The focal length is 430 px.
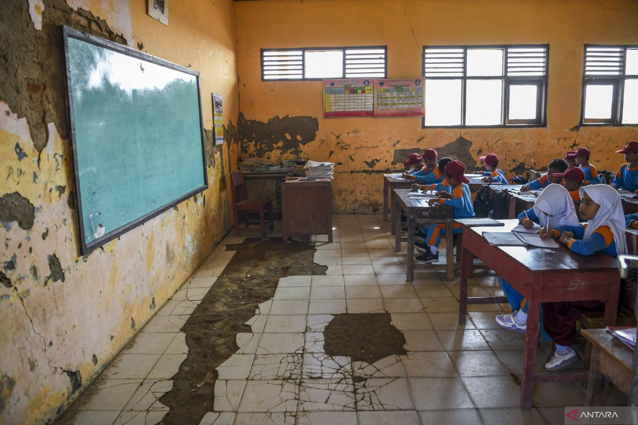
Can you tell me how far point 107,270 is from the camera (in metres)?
2.95

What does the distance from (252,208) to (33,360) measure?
165 inches

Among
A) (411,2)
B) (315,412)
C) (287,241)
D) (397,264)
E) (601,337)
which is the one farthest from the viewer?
(411,2)

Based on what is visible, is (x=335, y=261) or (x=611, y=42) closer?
(x=335, y=261)

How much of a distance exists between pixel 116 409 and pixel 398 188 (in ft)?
14.9

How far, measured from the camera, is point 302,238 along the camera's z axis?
6.25 m

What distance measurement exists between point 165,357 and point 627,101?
846 cm

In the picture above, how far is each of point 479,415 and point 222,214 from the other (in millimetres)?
4604

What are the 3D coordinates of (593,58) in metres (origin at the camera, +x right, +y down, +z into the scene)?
(4.77, -2.68, 7.53)

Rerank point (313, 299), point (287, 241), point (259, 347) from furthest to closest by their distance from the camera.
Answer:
point (287, 241), point (313, 299), point (259, 347)

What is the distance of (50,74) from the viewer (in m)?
2.39

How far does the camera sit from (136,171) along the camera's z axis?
3.40 metres

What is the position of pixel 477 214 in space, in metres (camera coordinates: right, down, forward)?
(2.04, 0.03, 5.57)

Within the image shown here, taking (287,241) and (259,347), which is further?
(287,241)

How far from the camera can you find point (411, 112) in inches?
302

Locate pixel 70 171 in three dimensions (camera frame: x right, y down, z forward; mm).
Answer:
(-1468, -243, 2561)

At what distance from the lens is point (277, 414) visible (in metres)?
2.41

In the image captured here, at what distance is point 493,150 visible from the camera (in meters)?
7.75

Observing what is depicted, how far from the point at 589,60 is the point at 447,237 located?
5.41m

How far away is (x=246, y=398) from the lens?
2.56 meters

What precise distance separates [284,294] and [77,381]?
6.34 feet

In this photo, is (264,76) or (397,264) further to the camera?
(264,76)

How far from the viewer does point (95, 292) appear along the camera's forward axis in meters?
2.80
